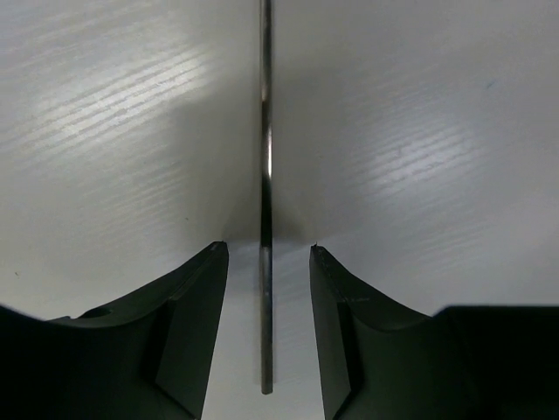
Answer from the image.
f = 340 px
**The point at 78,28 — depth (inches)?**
about 4.4in

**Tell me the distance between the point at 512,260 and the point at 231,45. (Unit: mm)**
about 171mm

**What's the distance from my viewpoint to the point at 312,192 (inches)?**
about 5.8in

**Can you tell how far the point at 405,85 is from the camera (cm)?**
about 13.2cm

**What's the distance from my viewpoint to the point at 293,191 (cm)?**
about 14.6cm

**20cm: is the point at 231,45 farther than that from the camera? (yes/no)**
no

